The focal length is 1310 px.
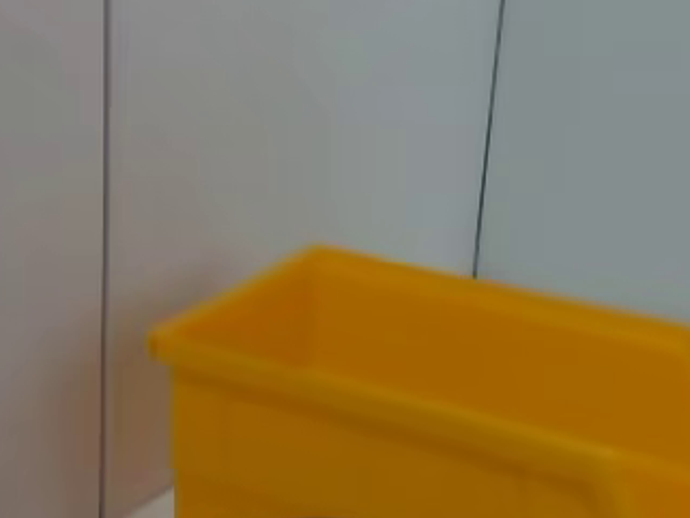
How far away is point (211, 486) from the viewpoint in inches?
20.49

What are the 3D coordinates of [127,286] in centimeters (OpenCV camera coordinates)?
(-9.6, 1.2, 57.9)

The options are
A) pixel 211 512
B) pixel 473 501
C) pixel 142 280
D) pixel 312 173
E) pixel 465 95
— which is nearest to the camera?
pixel 473 501

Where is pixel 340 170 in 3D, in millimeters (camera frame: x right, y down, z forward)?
(-2, -49, 729)

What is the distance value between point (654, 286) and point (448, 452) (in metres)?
0.449

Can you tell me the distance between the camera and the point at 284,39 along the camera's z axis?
2.124 ft

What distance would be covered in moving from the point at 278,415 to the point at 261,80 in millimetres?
205

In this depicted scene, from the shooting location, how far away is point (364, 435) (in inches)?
18.84

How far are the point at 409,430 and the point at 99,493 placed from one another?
0.622 ft

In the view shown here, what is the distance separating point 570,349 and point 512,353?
0.027 meters

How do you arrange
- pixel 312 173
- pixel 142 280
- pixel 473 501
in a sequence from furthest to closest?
pixel 312 173
pixel 142 280
pixel 473 501

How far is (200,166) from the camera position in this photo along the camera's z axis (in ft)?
1.994

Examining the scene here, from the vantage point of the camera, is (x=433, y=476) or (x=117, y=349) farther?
(x=117, y=349)

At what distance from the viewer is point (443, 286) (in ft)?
1.939

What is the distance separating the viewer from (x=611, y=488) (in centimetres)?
43.5

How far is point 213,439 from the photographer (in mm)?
513

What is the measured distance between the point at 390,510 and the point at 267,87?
9.61 inches

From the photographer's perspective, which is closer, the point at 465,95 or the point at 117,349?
the point at 117,349

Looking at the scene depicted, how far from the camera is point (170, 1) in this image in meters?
0.561

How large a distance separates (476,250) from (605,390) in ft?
1.216

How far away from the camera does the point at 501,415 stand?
0.591 meters

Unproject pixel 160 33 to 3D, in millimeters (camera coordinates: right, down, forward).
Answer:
(-79, -97, 560)

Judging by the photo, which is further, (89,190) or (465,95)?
(465,95)
